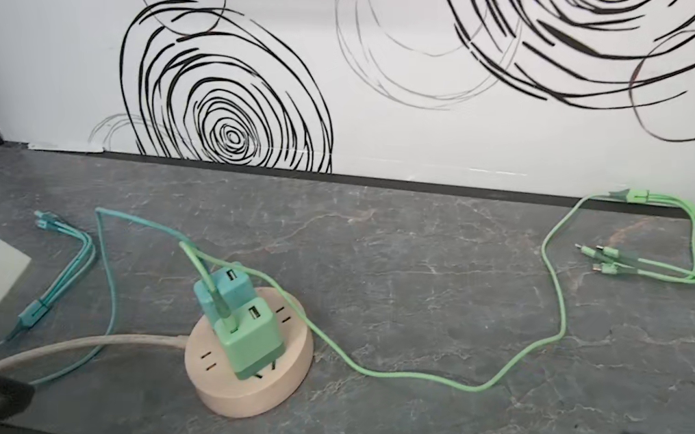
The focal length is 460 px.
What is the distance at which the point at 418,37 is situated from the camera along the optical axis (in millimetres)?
489

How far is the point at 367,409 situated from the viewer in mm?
369

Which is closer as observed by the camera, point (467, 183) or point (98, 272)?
point (98, 272)

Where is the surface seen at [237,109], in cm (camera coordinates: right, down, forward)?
(-14.3, -13.7, 63.3)

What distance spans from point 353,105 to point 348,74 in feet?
0.12

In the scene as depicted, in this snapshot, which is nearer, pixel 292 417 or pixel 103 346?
pixel 292 417

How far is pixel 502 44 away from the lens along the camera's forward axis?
18.16 inches

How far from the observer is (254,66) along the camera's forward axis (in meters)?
0.59

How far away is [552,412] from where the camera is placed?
1.121 feet

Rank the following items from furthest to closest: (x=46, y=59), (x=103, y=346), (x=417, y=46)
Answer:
(x=46, y=59), (x=417, y=46), (x=103, y=346)

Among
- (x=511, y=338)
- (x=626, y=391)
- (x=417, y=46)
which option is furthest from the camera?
(x=417, y=46)

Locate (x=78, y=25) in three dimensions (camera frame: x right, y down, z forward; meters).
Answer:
(-0.351, -0.240, 0.640)

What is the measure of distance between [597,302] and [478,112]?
23.1 centimetres

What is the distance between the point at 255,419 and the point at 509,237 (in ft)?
0.96

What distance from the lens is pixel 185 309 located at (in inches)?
18.55

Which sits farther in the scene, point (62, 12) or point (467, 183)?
point (62, 12)

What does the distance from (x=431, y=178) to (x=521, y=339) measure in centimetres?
25.0

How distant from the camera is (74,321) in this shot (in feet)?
1.58

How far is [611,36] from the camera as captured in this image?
1.373 ft

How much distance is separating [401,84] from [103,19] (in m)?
0.40

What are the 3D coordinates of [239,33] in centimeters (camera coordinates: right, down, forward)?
(-12.7, -21.0, 56.6)

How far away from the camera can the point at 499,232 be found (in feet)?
1.59

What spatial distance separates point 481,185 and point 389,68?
0.583ft
